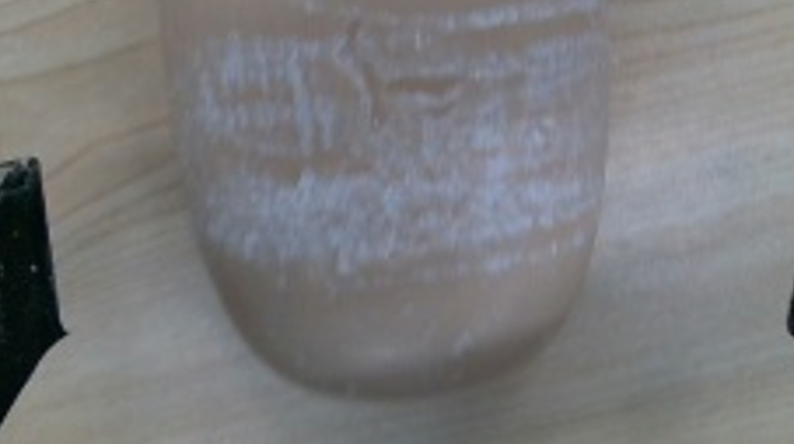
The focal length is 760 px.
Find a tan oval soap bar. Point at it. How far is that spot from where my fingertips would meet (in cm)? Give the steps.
Where the fingertips would meet: at (407, 225), depth ≈ 11.4 cm
Tan oval soap bar: at (390, 89), depth ≈ 7.5 cm
Forward = object depth - fingertip depth = 7.5 - 11.4 = -3.9 cm
Right of the fingertips ≈ -0.5 cm
Down from the fingertips ≈ -1.6 cm
Straight-line distance = √(forward² + right² + down²) = √((-3.9)² + (-0.5)² + (-1.6)²) = 4.2 cm
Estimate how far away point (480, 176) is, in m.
0.093
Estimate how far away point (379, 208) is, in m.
0.094
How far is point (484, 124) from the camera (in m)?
0.078
